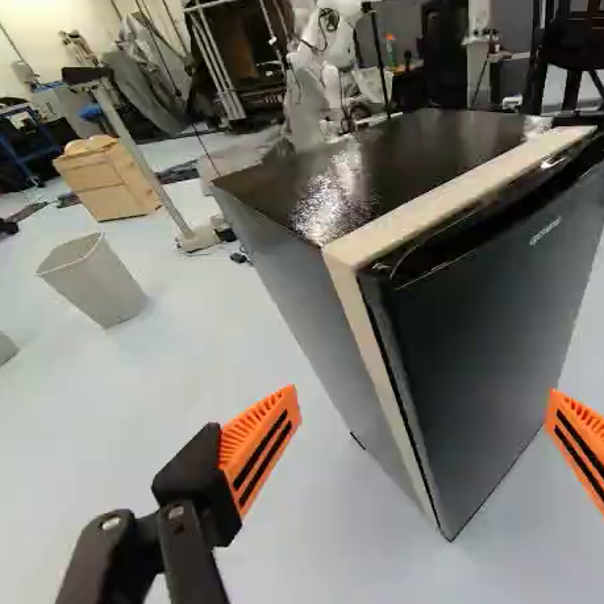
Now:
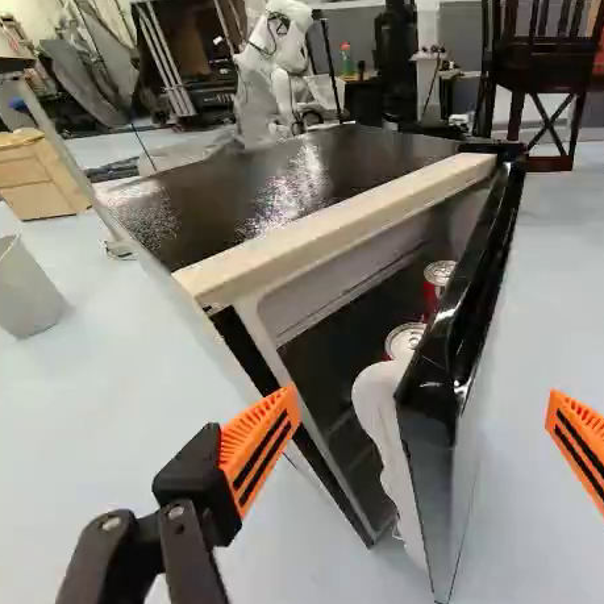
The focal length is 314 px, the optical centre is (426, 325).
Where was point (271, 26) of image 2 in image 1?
[322, 23]
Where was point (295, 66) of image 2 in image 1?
[342, 62]
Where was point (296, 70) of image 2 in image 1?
[343, 66]
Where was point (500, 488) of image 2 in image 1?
[569, 477]
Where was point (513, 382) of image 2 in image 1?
[577, 371]
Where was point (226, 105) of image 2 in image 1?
[274, 107]
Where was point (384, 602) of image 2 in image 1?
[457, 580]
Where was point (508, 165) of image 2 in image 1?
out of view
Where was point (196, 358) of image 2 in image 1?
[265, 345]
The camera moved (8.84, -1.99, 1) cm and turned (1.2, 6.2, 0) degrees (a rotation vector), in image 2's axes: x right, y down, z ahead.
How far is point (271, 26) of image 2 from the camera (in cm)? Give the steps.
Same point in image 1: (322, 23)
Lens distortion: too large to triangulate
Estimated depth ≈ 186.1 cm
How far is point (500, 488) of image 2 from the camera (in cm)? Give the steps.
Same point in image 1: (569, 477)
Lens distortion: small
With the camera's turn undone = (569, 477) rotated by (-1.2, -6.2, 0) degrees = (531, 479)
Shift in x = 531 − 500 = 31 px
Pixels from centre = 531 − 426 = 105 px
Depth = (focal length × move right − pixels from centre × move ahead) ÷ shift = (314 × 8.84 − 105 × 1) ÷ 31 = (2775.76 − 105) ÷ 31 = 2670.76 ÷ 31 = 86.2 cm
